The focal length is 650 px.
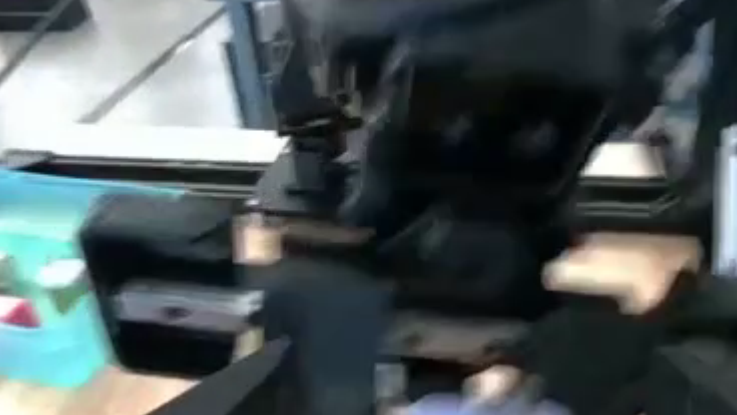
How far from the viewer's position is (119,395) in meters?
0.474

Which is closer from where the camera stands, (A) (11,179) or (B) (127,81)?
(A) (11,179)

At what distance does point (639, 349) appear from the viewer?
14.1cm

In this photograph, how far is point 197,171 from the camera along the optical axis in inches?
28.47

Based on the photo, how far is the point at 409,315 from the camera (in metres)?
0.167

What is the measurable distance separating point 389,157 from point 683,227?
0.507 m

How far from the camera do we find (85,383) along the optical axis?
488mm

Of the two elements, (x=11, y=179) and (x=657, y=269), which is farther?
(x=11, y=179)

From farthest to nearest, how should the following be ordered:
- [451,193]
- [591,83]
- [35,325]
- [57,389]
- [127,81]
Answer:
[127,81] > [35,325] > [57,389] > [451,193] > [591,83]

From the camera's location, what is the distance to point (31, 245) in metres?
0.650

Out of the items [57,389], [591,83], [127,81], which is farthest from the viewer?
[127,81]

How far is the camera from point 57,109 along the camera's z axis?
9.697ft

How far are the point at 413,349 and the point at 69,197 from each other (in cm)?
59.2

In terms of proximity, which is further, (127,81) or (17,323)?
(127,81)

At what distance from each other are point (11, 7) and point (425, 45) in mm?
4417

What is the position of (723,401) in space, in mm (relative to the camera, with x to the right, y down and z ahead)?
(46, 25, 78)

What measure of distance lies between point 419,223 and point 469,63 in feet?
0.147

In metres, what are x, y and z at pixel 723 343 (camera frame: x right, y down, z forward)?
(0.091, 0.035, 0.157)

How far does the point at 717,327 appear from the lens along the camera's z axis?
0.155 metres

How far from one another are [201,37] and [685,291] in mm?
3755

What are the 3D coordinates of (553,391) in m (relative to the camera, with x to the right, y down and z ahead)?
(0.040, 0.040, 0.135)

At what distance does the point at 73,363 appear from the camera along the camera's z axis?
48.0 cm

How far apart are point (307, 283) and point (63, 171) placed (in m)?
0.697
